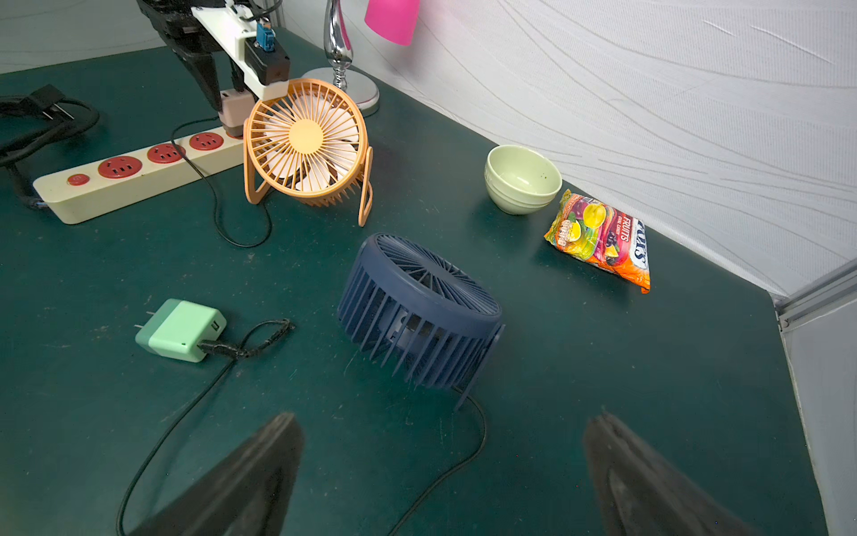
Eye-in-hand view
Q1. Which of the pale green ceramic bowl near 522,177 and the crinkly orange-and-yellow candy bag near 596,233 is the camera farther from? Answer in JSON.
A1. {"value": "pale green ceramic bowl"}

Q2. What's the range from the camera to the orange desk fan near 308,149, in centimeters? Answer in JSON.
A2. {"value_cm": 35.4}

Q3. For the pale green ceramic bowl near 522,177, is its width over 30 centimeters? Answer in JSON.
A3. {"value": false}

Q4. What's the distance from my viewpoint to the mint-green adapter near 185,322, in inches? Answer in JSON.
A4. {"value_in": 10.2}

